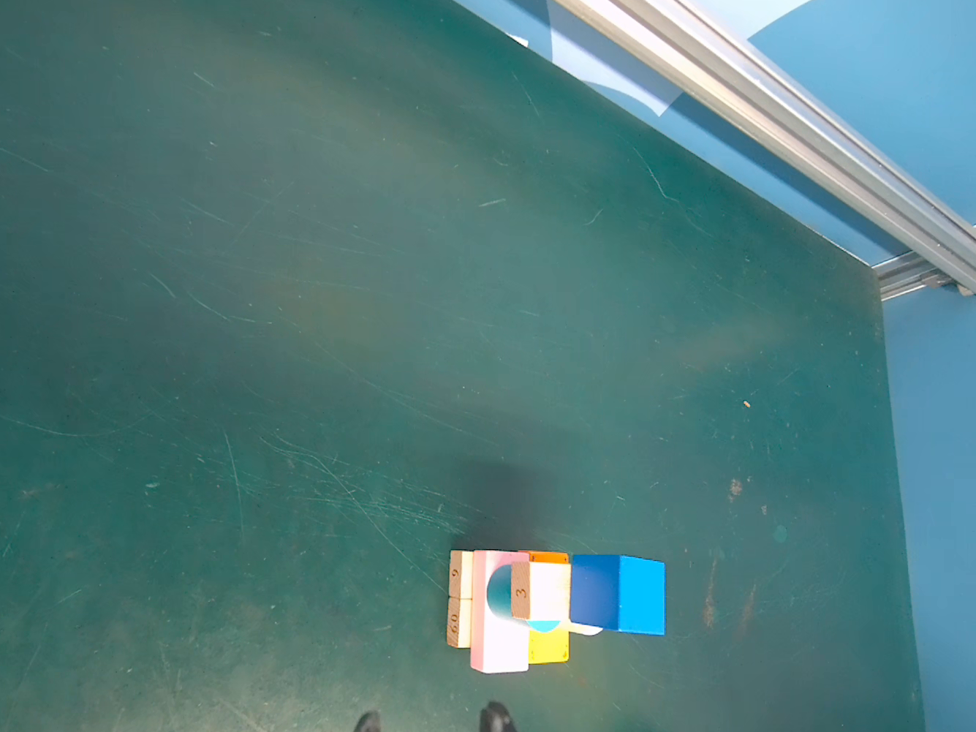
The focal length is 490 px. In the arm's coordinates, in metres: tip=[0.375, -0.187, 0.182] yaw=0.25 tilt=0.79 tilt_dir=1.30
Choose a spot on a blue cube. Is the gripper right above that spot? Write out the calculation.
Blue cube: pixel (617, 583)
Where the gripper would land: (269, 612)
Error right in the image ≈ 0.129 m
Error up in the image ≈ 0.015 m
Image right, in the arm's axes = (cos(yaw), sin(yaw)) = (cos(0.25), sin(0.25)) = (0.969, 0.247)
Image up, in the arm's axes = (-sin(yaw), cos(yaw)) = (-0.247, 0.969)
Move = error right × image right + error up × image up = 0.129 × (0.969, 0.247) + 0.015 × (-0.247, 0.969) = (0.121, 0.046) m
Goal = tip + move = (0.375, -0.187) + (0.121, 0.046) = (0.496, -0.141) m
Distance to move = √(0.121² + 0.046²) = 0.129 m
Lined up (within 0.02 m)? 0.129 ≥ 0.02, so no
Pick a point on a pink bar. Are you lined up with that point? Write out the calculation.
Pink bar: pixel (500, 635)
Where the gripper would land: (269, 612)
Error right in the image ≈ 0.116 m
Error up in the image ≈ -0.014 m
Image right, in the arm's axes = (cos(yaw), sin(yaw)) = (cos(0.25), sin(0.25)) = (0.969, 0.247)
Image up, in the arm's axes = (-sin(yaw), cos(yaw)) = (-0.247, 0.969)
Move = error right × image right + error up × image up = 0.116 × (0.969, 0.247) + (-0.014) × (-0.247, 0.969) = (0.116, 0.015) m
Goal = tip + move = (0.375, -0.187) + (0.116, 0.015) = (0.491, -0.172) m
Distance to move = √(0.116² + 0.015²) = 0.117 m
Lined up (within 0.02 m)? 0.117 ≥ 0.02, so no
